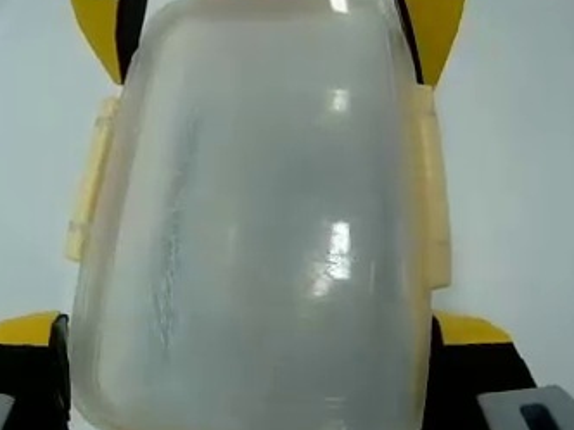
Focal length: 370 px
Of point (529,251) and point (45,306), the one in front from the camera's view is point (529,251).
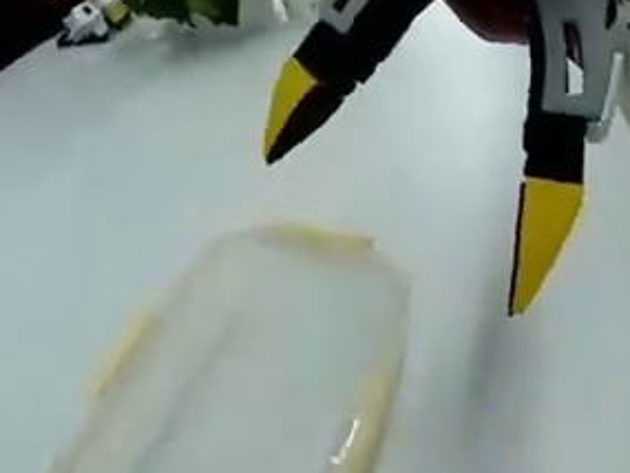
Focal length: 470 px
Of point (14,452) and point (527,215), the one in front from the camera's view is point (527,215).
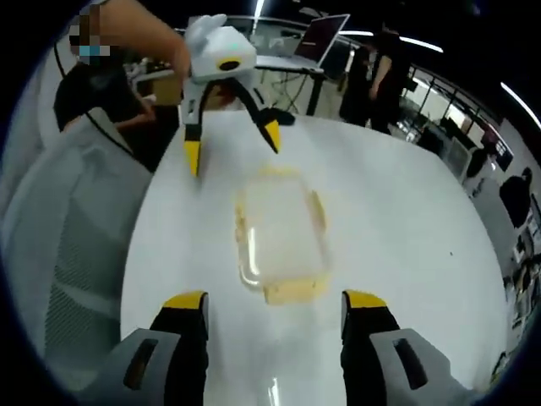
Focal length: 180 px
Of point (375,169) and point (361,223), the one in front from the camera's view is point (361,223).
